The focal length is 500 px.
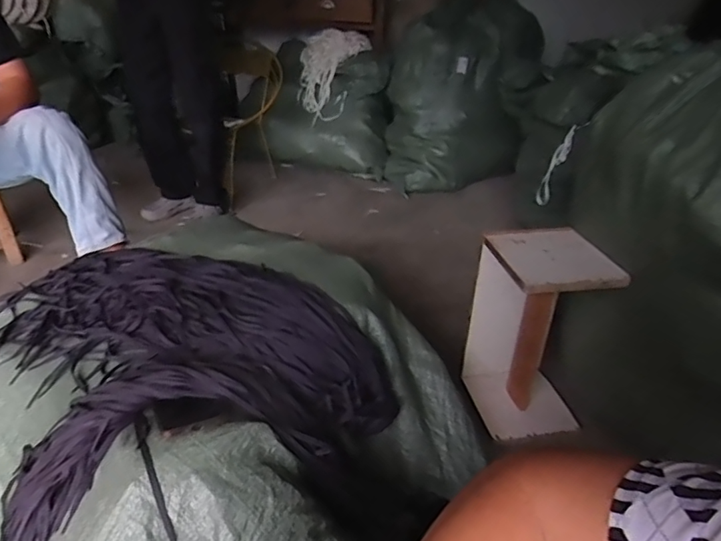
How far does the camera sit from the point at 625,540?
255mm

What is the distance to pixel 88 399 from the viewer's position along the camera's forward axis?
0.667 m

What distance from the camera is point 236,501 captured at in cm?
58.6

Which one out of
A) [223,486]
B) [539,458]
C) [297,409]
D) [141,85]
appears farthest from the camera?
[141,85]

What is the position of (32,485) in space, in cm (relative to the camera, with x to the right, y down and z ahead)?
(-41.0, 26.8, 62.7)

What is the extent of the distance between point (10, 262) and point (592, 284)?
1.831m

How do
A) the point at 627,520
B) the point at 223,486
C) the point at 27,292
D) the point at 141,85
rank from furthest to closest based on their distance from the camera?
the point at 141,85 → the point at 27,292 → the point at 223,486 → the point at 627,520

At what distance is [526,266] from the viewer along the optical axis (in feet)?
3.414

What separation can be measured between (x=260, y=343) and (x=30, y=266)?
1405mm

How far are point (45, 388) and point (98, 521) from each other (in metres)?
0.289

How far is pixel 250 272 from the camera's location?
93.0 cm

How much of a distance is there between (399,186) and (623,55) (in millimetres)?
1628

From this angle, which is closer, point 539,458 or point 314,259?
point 539,458

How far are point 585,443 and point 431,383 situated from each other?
1.421 ft

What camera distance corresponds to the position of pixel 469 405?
124.8 centimetres

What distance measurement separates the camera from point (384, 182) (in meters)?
2.757

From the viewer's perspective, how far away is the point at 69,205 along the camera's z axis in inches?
55.77

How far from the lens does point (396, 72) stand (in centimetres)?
254.2

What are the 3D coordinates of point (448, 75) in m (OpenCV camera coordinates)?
(0.435, -0.968, 2.485)

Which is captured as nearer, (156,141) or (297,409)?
(297,409)

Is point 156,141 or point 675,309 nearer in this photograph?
point 675,309

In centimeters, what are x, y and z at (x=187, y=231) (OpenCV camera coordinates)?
(-40.5, -9.1, 117.1)

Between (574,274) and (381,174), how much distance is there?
1910 millimetres
